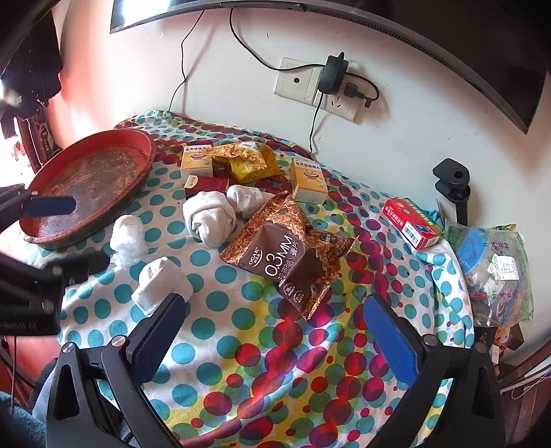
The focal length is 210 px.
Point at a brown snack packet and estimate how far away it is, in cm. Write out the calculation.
Position in the image: (278, 246)
Endpoints: (248, 221), (333, 280)
Size in the image = sqrt((333 - 248)^2 + (280 - 221)^2) = 103 px
Real size: about 11.8 cm
Depth = focal length * real size / size in the image = 210 * 11.8 / 103 = 24.1 cm
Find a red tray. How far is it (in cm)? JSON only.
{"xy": [104, 170], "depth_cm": 30.7}
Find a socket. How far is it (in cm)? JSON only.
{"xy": [297, 84], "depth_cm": 33.6}
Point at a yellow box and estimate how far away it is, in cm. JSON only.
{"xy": [309, 185], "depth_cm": 32.3}
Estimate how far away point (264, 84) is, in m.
0.364
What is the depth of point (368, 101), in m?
0.291
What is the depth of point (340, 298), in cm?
24.2
